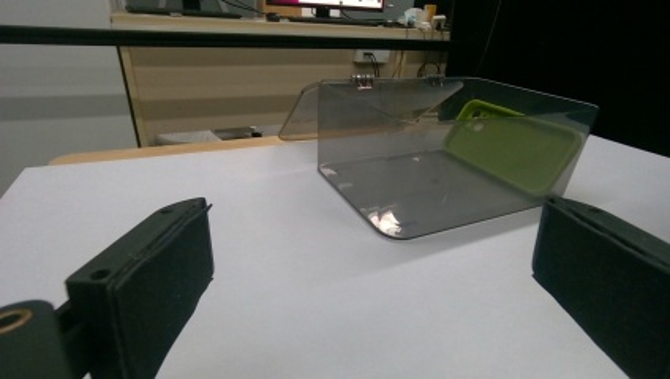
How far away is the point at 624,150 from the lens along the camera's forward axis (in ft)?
1.698

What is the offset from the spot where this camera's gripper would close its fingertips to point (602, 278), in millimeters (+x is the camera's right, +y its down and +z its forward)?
(47, 11, -41)

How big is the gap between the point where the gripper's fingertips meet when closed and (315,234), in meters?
0.169

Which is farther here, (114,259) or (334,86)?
(334,86)

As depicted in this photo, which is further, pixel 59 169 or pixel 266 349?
pixel 59 169

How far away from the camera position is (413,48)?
131.8 cm

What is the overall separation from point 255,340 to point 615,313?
0.164 m

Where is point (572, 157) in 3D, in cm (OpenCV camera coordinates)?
(22.8, -3.1, 32.7)

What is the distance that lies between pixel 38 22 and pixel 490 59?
158.2cm

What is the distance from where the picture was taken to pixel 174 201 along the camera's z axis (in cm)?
31.2

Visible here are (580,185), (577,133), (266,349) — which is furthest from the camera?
(580,185)

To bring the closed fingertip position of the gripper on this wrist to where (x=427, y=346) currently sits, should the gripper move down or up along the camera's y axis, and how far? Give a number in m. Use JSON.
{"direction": "down", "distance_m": 0.079}

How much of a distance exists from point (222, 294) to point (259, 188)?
146 mm

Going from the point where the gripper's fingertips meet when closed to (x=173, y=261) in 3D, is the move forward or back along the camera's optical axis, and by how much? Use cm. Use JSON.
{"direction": "back", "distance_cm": 4.1}

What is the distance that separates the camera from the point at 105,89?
1.165 metres

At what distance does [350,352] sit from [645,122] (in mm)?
1202

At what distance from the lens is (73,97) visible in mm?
1135

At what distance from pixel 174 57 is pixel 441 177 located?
1.271 metres

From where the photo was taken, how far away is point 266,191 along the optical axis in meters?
0.340

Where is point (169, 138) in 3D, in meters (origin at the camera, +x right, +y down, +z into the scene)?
(-0.655, -0.204, 1.351)

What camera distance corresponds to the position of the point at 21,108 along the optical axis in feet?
3.567

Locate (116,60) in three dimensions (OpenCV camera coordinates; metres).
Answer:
(-0.738, -0.434, 1.145)

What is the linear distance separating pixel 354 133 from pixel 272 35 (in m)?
0.913

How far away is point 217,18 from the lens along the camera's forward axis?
1.323 meters

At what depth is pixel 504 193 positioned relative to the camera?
0.306 meters

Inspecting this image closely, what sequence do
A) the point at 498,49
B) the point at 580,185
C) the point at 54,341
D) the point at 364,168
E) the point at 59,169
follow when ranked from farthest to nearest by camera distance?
1. the point at 498,49
2. the point at 580,185
3. the point at 59,169
4. the point at 364,168
5. the point at 54,341

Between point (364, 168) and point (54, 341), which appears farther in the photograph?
point (364, 168)
